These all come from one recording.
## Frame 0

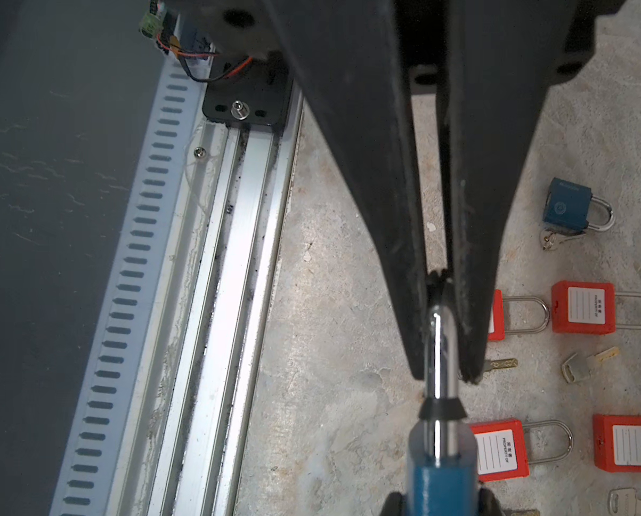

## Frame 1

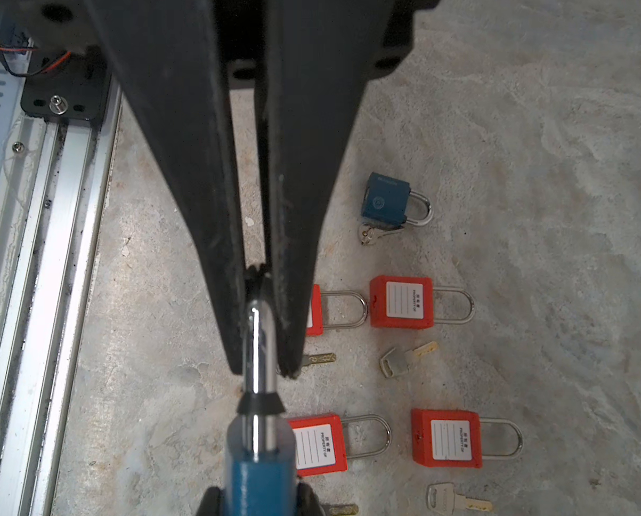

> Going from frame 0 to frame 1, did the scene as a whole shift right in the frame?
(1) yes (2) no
2
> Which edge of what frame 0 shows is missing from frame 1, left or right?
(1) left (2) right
1
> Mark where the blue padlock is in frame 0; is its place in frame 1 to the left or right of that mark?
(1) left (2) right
1
